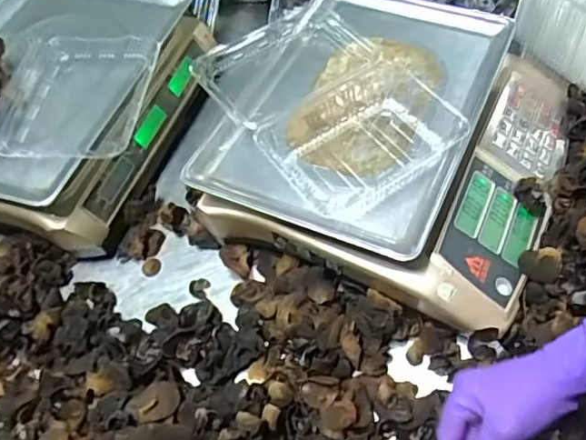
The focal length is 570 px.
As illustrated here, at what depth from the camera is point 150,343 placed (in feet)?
1.973

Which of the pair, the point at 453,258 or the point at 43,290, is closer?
the point at 453,258

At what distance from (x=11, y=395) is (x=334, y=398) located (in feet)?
1.007

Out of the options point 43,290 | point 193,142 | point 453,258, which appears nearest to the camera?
point 453,258

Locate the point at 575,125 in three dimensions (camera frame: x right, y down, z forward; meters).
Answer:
(0.329, -0.110, 0.626)

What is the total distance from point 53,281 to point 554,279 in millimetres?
528

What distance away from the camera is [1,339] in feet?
2.056

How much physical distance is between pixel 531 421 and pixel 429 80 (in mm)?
379

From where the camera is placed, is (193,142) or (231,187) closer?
(231,187)

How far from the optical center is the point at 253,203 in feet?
1.803

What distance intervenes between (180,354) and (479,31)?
0.479 metres

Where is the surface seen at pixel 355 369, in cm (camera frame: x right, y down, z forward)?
(6.2, 14.3, 54.9)

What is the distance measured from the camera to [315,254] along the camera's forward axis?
1.872 feet

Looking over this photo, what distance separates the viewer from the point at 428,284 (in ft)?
1.732

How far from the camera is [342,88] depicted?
2.030 ft

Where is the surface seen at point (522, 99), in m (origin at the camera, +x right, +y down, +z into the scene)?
(0.269, -0.141, 0.635)

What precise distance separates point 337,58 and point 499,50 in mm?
185

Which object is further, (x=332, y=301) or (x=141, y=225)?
(x=141, y=225)

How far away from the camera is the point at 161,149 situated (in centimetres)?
75.9

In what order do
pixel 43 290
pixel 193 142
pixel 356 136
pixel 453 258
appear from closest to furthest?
pixel 453 258 → pixel 356 136 → pixel 43 290 → pixel 193 142

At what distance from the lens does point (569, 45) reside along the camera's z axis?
25.41 inches

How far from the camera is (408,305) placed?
548 millimetres

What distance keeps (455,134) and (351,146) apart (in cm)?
10.9
